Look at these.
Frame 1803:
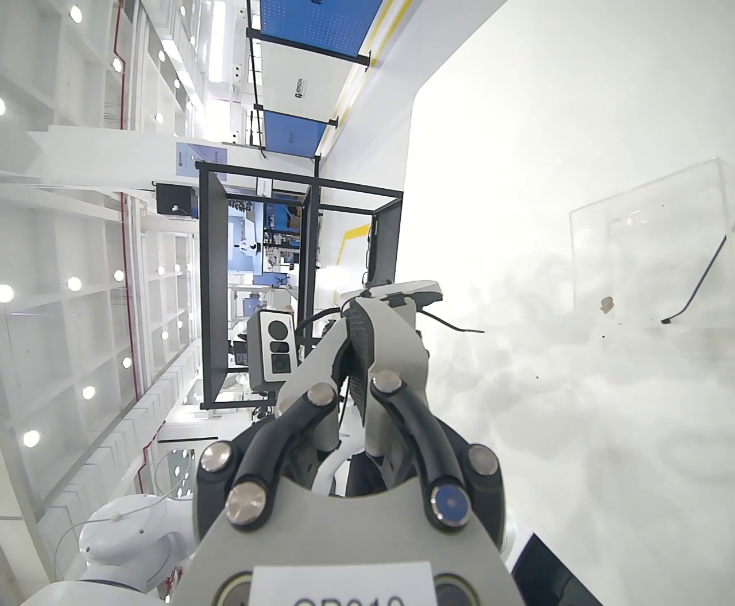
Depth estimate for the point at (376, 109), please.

2.35 m

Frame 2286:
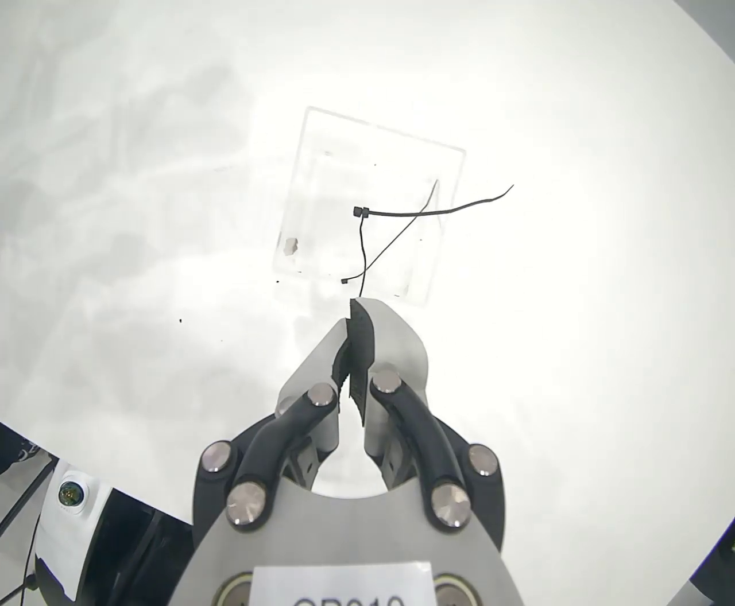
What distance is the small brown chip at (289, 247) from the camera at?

0.20 m

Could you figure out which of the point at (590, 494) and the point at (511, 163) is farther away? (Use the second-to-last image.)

the point at (511, 163)

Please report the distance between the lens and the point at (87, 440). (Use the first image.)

3.12 m

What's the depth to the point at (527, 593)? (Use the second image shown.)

0.24 m

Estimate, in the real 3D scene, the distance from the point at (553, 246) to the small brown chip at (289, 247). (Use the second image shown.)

0.20 m

